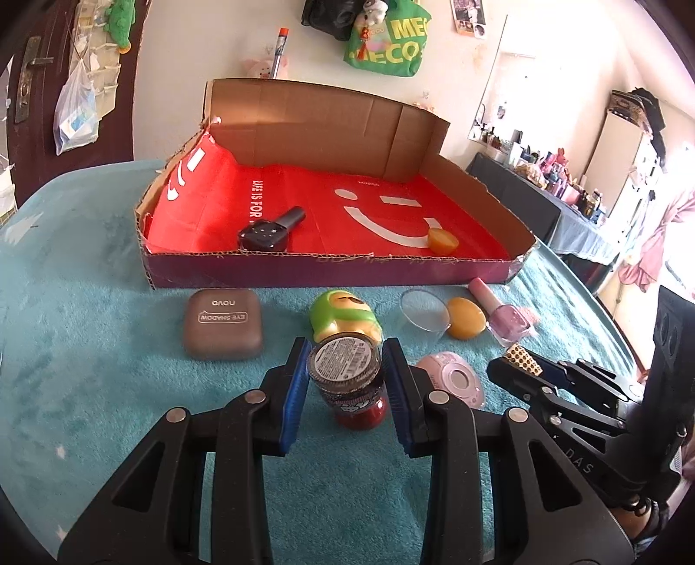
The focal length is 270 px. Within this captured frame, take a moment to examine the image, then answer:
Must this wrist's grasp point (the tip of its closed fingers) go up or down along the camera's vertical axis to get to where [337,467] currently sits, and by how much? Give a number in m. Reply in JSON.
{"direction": "down", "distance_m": 0.060}

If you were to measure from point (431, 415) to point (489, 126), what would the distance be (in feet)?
5.402

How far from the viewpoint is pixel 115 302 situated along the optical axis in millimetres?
141

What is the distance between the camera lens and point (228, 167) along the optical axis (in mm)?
308

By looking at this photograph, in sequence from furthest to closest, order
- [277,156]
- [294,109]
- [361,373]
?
1. [277,156]
2. [294,109]
3. [361,373]

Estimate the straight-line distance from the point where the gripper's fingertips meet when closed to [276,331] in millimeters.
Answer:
58

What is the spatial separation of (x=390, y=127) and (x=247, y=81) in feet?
0.744

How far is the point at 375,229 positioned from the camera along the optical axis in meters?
0.290

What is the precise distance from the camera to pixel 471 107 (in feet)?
3.652

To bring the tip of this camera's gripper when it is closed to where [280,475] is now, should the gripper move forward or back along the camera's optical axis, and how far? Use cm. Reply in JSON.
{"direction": "back", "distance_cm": 3.0}

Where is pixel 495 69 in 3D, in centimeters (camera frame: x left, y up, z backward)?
(-81.9, 112.9, -95.1)

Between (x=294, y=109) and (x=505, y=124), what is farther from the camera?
(x=505, y=124)

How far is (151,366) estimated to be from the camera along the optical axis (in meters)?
0.120

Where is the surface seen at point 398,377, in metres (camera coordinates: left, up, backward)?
(-0.019, -0.035, -0.088)

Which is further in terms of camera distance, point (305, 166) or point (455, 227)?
point (305, 166)

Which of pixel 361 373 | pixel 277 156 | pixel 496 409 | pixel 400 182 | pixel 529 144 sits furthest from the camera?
pixel 529 144

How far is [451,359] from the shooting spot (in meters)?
0.153

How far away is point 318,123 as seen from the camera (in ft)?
1.125

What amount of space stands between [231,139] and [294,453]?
378 mm

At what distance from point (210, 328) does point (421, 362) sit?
0.125 metres

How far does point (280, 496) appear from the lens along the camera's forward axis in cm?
9.1

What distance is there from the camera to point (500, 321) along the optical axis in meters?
0.207

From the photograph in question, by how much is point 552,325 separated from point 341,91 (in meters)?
0.410

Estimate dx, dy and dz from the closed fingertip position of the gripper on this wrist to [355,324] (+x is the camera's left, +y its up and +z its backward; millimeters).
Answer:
(-6, 9, -16)

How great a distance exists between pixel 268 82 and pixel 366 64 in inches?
32.70

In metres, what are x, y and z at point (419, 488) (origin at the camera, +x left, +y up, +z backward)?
(-0.039, -0.112, -0.105)

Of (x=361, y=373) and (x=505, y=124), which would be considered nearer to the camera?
(x=361, y=373)
